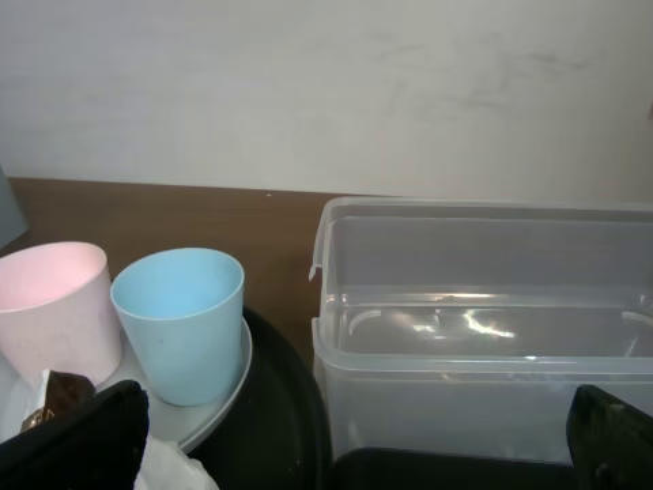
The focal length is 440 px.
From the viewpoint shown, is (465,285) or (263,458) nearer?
(263,458)

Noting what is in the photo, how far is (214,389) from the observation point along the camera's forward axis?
29.2 centimetres

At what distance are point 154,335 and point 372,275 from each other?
0.623 ft

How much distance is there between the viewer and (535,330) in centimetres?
36.8

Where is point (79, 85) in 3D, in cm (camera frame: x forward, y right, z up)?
(59.9, -32.4, 21.1)

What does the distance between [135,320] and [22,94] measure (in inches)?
20.86

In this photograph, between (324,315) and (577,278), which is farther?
(577,278)

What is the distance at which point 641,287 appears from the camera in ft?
1.26

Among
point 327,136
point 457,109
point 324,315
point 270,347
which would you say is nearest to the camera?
point 324,315

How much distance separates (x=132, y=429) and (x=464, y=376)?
0.482 feet

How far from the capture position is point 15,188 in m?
0.64

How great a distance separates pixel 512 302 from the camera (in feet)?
1.29

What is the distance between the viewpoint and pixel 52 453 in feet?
0.23

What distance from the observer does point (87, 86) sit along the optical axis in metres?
0.60

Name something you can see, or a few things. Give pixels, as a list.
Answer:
- clear tub (536, 313)

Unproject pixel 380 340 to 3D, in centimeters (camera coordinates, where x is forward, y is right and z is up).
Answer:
(35.7, 4.4, -7.8)

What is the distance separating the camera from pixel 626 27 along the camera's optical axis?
48.3 cm

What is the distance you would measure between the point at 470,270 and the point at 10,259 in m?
0.34
